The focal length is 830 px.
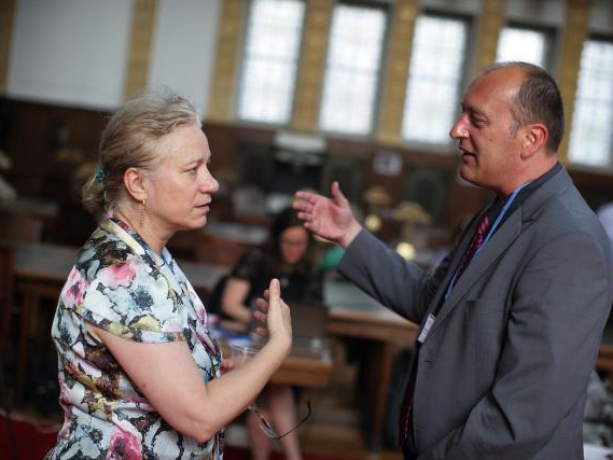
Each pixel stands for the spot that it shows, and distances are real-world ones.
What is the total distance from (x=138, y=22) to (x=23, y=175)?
3.10 metres

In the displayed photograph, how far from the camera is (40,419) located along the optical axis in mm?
4418

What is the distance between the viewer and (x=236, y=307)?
420 cm

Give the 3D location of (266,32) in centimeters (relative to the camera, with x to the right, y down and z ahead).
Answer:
(-65, -324, 1365)

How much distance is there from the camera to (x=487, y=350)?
1.78m

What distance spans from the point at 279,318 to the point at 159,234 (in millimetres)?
308

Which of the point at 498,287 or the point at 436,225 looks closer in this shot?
the point at 498,287

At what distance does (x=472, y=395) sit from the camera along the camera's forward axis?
180 cm

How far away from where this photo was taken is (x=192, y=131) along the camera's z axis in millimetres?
1720

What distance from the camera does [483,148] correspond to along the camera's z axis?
188cm

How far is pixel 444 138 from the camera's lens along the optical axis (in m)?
13.9

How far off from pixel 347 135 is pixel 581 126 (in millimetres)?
3967

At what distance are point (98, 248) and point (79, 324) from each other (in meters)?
0.16

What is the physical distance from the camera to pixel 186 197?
1.72 metres

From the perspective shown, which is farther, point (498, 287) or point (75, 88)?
point (75, 88)

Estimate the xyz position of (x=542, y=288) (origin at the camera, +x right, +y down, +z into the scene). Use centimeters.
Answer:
(48, 12, 170)

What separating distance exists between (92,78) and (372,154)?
4675 millimetres

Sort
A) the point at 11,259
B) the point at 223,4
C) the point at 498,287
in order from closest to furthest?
1. the point at 498,287
2. the point at 11,259
3. the point at 223,4

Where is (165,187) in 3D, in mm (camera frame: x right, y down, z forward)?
(-289, -86, 1703)

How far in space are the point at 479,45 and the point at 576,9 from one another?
1.75 m

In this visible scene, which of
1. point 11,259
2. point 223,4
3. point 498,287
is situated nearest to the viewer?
point 498,287

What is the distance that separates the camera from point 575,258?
1.71 m

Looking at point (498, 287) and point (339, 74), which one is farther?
point (339, 74)
